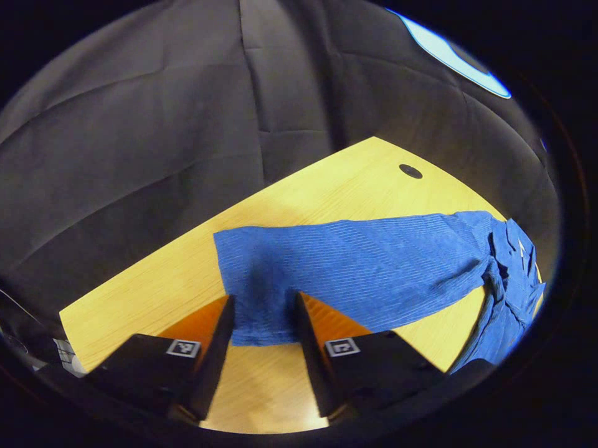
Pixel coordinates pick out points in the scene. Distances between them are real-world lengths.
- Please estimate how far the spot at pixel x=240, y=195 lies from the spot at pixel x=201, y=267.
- approximately 53.3 centimeters
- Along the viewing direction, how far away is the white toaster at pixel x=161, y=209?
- can't see any white toaster
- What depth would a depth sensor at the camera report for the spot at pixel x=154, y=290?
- approximately 14.8 centimeters
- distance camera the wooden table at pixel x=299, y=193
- approximately 28.8 centimeters
